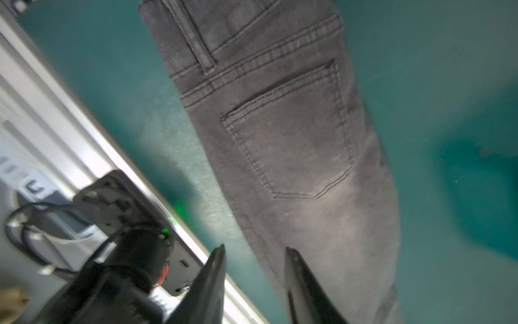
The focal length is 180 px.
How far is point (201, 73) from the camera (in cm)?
18.5
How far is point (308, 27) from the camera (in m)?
0.177
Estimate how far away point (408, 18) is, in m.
0.195
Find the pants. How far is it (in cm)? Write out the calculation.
Position in the image: (294, 140)
Opposite edges: (217, 180), (366, 111)
Size in the image = √((366 − 217)² + (180 − 111)²) = 164 px
True size ≈ 20.0 cm
Depth = focal length × true size ÷ size in the image = 180 × 20.0 ÷ 164 = 22.0 cm
